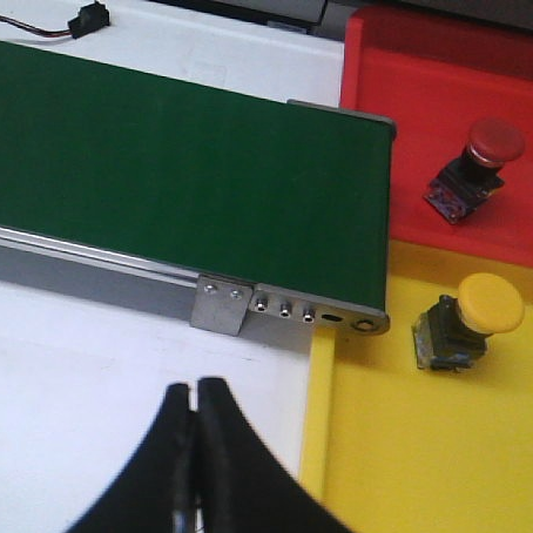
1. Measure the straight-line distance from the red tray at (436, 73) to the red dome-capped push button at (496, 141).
7.0 inches
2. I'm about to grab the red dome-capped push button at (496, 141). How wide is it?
1.4 inches
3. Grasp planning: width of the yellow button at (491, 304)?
1.5 inches
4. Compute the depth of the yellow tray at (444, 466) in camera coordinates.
14.1 inches
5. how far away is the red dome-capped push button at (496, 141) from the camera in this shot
15.4 inches
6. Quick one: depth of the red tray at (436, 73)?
21.3 inches
